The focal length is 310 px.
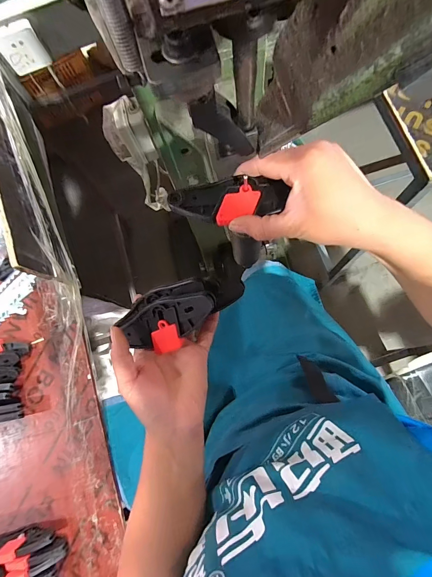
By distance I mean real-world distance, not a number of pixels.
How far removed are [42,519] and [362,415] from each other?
549mm

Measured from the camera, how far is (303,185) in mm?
246

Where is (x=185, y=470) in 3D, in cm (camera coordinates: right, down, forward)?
(-3.0, 18.1, 31.0)

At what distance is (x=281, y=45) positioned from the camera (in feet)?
0.577

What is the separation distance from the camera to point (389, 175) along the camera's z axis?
1078 millimetres

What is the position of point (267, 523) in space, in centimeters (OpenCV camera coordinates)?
(4.0, 18.2, 24.1)

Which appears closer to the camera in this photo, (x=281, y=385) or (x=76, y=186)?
(x=281, y=385)

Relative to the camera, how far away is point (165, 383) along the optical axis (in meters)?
0.317

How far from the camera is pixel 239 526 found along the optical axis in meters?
0.259

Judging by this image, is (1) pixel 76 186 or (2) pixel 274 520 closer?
(2) pixel 274 520

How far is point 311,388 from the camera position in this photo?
1.454 feet

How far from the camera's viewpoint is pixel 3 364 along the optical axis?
0.571m

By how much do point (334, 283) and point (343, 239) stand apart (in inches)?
47.27

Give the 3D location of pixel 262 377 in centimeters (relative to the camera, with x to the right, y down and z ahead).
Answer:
(8.2, 15.8, 54.9)

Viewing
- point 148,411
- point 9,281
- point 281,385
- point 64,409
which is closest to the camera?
point 148,411

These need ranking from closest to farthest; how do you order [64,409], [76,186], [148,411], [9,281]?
1. [148,411]
2. [64,409]
3. [9,281]
4. [76,186]

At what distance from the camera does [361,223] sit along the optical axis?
253mm

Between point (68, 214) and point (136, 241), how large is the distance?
1.108 ft

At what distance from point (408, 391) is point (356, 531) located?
0.478 m

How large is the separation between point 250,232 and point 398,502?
0.716 ft

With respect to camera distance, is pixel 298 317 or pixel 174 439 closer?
pixel 174 439

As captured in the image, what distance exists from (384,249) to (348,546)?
21.4cm

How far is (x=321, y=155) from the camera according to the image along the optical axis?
24.0cm
